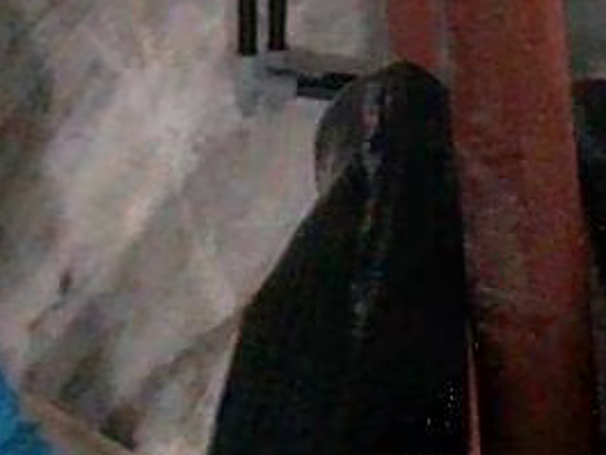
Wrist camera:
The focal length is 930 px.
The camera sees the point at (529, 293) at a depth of 68 mm.
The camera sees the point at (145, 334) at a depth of 794 mm.
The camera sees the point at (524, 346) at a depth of 68 mm.
